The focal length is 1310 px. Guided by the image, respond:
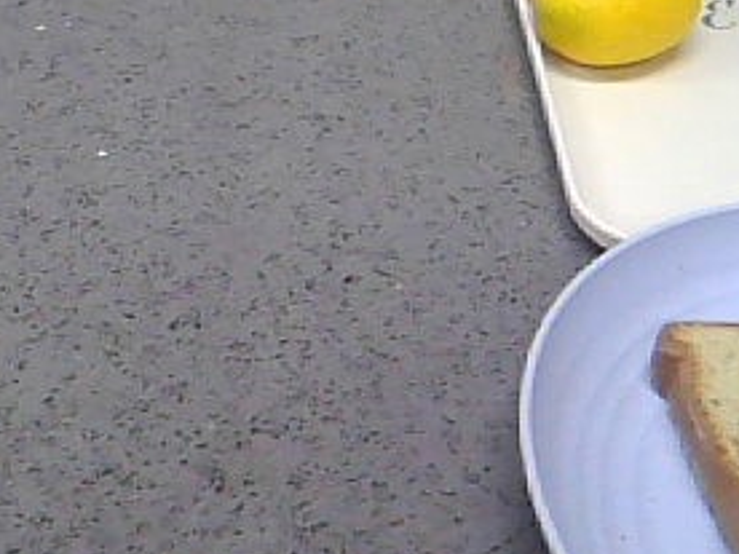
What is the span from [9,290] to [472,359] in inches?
5.54

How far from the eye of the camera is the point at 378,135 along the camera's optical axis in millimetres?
480

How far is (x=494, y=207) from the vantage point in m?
0.446

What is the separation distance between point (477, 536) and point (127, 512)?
87 mm

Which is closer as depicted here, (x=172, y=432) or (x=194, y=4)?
(x=172, y=432)

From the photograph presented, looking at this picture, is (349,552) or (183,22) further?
(183,22)

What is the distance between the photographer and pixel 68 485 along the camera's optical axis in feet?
1.119

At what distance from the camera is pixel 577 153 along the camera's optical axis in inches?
18.66

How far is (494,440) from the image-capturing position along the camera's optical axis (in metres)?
0.361

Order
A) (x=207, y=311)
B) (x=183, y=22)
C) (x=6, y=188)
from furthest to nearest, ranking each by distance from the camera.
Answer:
(x=183, y=22) > (x=6, y=188) > (x=207, y=311)

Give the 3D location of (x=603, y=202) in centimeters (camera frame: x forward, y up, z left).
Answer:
(45.0, 2.6, -8.0)

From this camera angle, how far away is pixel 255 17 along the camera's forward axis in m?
0.553

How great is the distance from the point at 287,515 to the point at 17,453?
0.073 m

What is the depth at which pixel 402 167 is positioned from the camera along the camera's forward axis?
0.465m

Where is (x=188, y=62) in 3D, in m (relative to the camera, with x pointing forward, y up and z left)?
(0.519, 0.085, 0.072)

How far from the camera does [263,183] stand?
45.2 centimetres

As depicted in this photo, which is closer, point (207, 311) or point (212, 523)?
point (212, 523)

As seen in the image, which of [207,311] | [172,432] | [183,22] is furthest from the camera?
[183,22]

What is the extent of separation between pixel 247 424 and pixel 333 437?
0.077 feet

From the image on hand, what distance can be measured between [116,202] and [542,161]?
151 millimetres

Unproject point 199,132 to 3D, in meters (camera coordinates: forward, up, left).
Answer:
(0.477, 0.053, 0.062)

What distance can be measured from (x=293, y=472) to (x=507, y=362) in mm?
75

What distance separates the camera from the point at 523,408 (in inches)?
12.62
